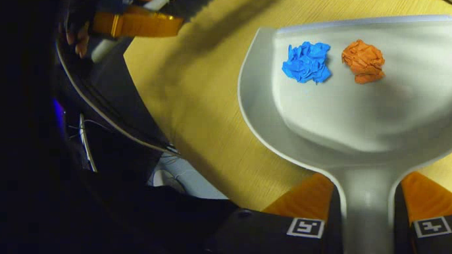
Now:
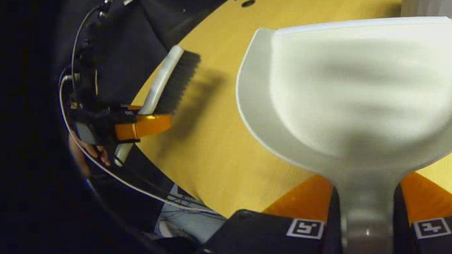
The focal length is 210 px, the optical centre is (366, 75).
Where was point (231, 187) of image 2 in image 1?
hidden
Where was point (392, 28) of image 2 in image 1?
moved
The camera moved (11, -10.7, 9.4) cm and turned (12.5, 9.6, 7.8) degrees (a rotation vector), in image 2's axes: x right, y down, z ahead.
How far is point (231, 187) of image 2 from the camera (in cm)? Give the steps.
In image 1: hidden, so can't triangulate
Depth ≈ 23.1 cm
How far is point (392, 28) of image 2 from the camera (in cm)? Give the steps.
In image 1: it moved, so can't triangulate
Depth ≈ 16.9 cm
